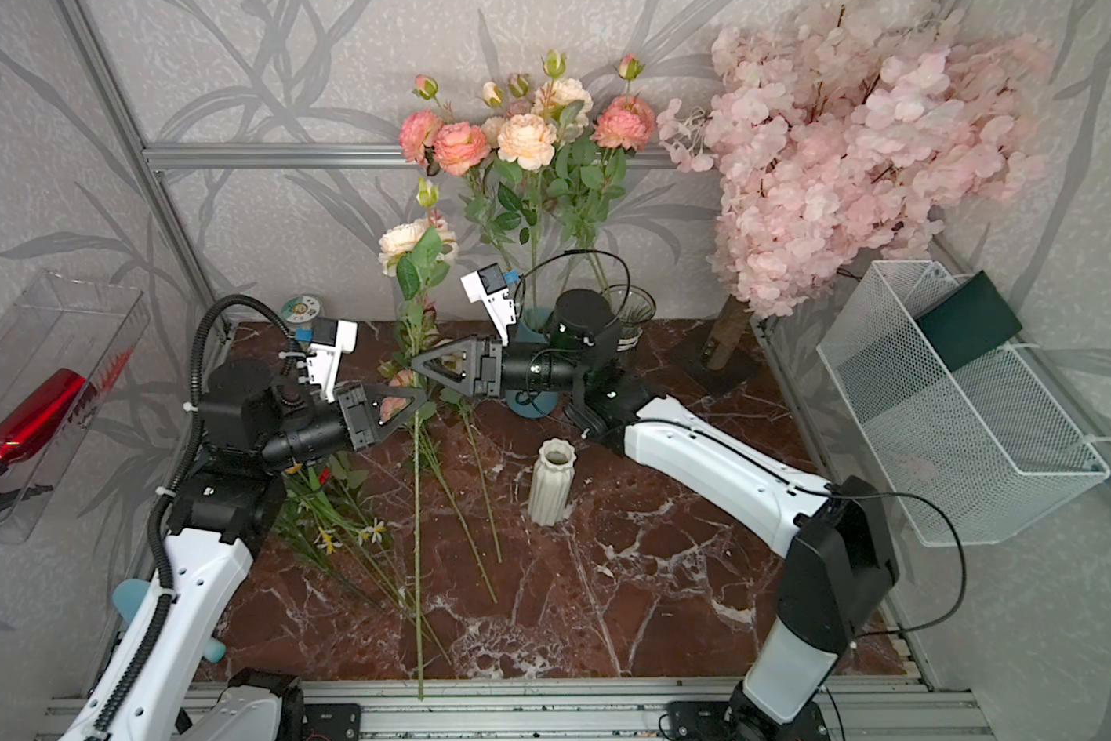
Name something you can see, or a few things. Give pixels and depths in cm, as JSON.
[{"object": "small white yellow flowers", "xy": [323, 542], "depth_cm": 85.3}]
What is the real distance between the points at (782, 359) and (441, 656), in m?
0.926
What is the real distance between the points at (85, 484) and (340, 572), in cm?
39.9
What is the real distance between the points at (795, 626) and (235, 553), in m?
0.487
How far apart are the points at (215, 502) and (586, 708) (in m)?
0.578
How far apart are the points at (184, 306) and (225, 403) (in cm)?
75.5
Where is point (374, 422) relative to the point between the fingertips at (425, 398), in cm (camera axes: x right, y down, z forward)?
-5.2, 2.4, -3.3
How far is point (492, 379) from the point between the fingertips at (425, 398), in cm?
8.3
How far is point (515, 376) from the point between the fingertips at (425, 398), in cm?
10.4
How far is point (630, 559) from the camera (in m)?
0.905
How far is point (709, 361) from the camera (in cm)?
113.4
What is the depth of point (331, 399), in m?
0.596
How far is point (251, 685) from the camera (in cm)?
64.8
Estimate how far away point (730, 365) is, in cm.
114.1
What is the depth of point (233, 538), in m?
0.490
